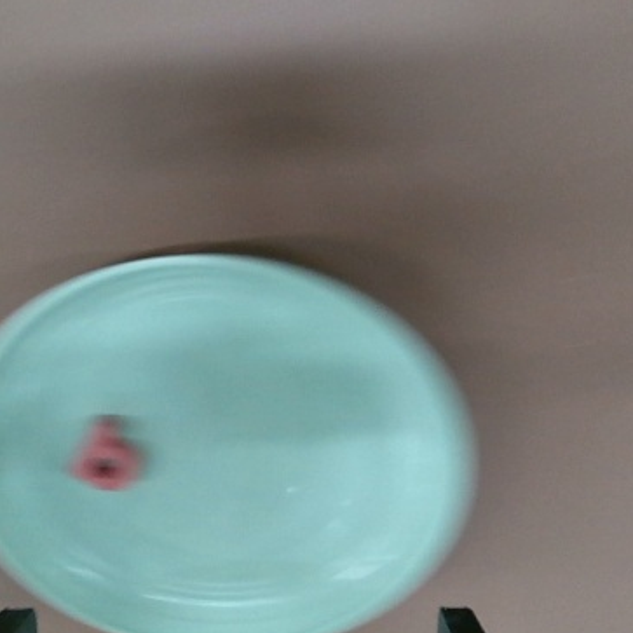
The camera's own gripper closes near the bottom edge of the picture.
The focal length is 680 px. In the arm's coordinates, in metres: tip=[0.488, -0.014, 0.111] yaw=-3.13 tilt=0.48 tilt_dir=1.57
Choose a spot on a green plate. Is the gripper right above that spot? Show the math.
Green plate: at (299, 428)
Where the gripper would land: (256, 369)
Error right in the image ≈ 0.016 m
Error up in the image ≈ -0.028 m
Image right, in the arm's axes = (cos(yaw), sin(yaw)) = (cos(-3.13), sin(-3.13)) = (-1.000, -0.012)
Image up, in the arm's axes = (-sin(yaw), cos(yaw)) = (0.012, -1.000)
Move = error right * image right + error up * image up = 0.016 * (-1.000, -0.012) + (-0.028) * (0.012, -1.000) = (-0.016, 0.028) m
Target = tip + move = (0.488, -0.014) + (-0.016, 0.028) = (0.472, 0.014) m
Distance to move = sqrt((-0.016)^2 + 0.028^2) = 0.032 m
Lined up (within 0.02 m)? 0.032 >= 0.02, so no
